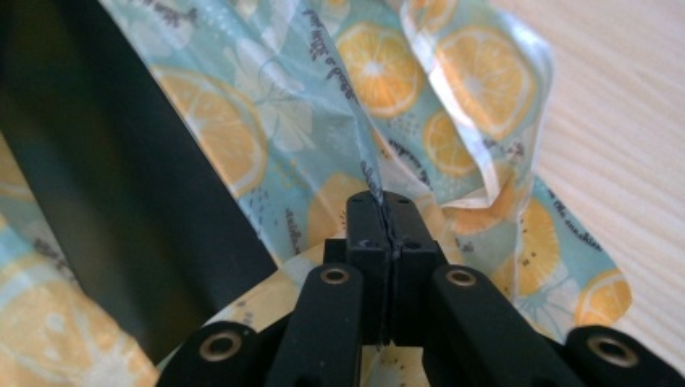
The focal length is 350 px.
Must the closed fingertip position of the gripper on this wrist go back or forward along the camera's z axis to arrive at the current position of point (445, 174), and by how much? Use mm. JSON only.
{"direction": "forward", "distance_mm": 44}

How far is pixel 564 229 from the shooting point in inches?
6.15

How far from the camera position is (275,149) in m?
0.15

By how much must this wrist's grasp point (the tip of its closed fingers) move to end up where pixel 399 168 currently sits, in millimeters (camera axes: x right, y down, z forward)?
(16, -17, 42)

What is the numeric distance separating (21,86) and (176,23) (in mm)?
79

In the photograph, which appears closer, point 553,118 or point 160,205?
point 160,205

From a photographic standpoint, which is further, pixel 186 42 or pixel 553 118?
pixel 553 118

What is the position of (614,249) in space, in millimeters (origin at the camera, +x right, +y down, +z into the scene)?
(132, 27, 169)

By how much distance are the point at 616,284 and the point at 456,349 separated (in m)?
0.13

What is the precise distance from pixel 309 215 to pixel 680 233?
18.5 cm

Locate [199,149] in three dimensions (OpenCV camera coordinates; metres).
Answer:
(-0.065, -0.020, 0.159)

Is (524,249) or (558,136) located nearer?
(524,249)

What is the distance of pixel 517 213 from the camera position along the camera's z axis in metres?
0.15

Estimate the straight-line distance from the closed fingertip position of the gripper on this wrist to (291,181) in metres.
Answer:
0.04

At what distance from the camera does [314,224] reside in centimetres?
14.0

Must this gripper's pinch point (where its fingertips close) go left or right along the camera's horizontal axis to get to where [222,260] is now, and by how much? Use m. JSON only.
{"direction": "left", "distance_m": 0.059}

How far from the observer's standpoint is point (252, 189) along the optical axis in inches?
5.81

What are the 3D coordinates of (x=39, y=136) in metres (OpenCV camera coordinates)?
(-0.137, -0.026, 0.158)

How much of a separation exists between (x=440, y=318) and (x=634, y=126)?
202mm

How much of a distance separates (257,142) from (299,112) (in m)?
0.02

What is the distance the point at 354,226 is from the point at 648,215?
0.586 feet

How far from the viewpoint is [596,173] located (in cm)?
18.2

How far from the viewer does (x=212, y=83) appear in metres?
0.16

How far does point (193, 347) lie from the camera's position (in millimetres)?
56

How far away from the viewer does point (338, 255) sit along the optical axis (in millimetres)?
83
